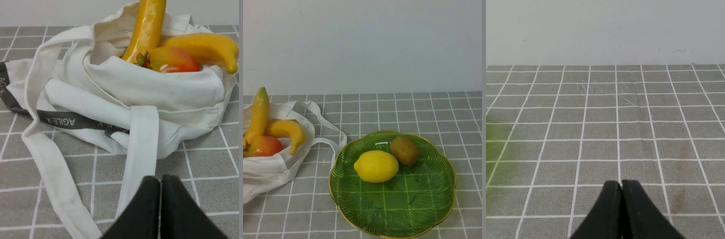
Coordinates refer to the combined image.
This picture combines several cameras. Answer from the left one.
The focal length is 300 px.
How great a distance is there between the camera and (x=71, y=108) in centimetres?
30.4

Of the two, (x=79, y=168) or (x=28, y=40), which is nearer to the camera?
(x=79, y=168)

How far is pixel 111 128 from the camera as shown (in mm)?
298

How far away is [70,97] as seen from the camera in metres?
0.303

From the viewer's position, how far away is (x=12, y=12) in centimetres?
53.8

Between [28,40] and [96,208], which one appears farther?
[28,40]

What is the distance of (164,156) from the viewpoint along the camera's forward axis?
284 mm

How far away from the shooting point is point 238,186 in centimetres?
28.0

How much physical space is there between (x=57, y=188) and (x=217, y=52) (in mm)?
231

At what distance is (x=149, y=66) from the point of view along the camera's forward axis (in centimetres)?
33.3

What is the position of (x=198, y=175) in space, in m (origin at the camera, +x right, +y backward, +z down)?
(0.079, -0.292, 0.056)

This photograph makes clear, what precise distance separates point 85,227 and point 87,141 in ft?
0.302

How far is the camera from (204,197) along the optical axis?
273 mm

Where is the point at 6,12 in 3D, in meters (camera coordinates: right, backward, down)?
(-0.190, -0.539, -0.181)

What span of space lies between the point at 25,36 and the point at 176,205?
0.490 meters

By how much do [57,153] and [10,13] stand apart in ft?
1.148

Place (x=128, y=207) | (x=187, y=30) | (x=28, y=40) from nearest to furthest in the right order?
(x=128, y=207), (x=187, y=30), (x=28, y=40)
